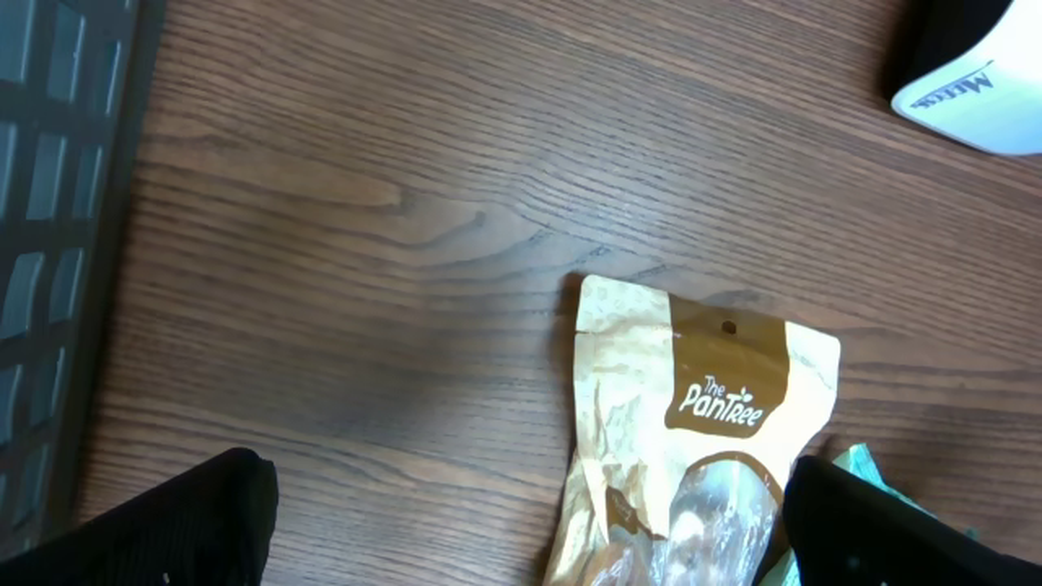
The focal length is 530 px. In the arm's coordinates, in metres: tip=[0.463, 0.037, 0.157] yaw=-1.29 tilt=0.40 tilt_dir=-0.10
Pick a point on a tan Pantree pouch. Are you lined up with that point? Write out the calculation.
Tan Pantree pouch: at (707, 380)
Going straight down, the gripper lands at: (469, 335)
Gap right in the picture ≈ 0.103 m
Gap up in the picture ≈ -0.015 m
Picture right, in the arm's axes = (cos(yaw), sin(yaw)) = (cos(-1.29), sin(-1.29)) = (0.277, -0.961)
Picture up, in the arm's axes = (-sin(yaw), cos(yaw)) = (0.961, 0.277)
Move = gap right × picture right + gap up × picture up = 0.103 × (0.277, -0.961) + (-0.015) × (0.961, 0.277) = (0.014, -0.103) m
Target = tip + move = (0.463, 0.037) + (0.014, -0.103) = (0.477, -0.066) m
Length of the move = √(0.014² + (-0.103)²) = 0.104 m
Lined up (within 0.02 m)? 0.104 ≥ 0.02, so no
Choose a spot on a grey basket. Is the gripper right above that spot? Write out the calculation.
Grey basket: at (77, 43)
Going straight down, the gripper lands at: (469, 335)
Gap right in the picture ≈ -0.123 m
Gap up in the picture ≈ 0.102 m
Picture right, in the arm's axes = (cos(yaw), sin(yaw)) = (cos(-1.29), sin(-1.29)) = (0.277, -0.961)
Picture up, in the arm's axes = (-sin(yaw), cos(yaw)) = (0.961, 0.277)
Move = gap right × picture right + gap up × picture up = -0.123 × (0.277, -0.961) + 0.102 × (0.961, 0.277) = (0.064, 0.146) m
Target = tip + move = (0.463, 0.037) + (0.064, 0.146) = (0.527, 0.183) m
Length of the move = √(0.064² + 0.146²) = 0.159 m
Lined up (within 0.02 m)? 0.159 ≥ 0.02, so no
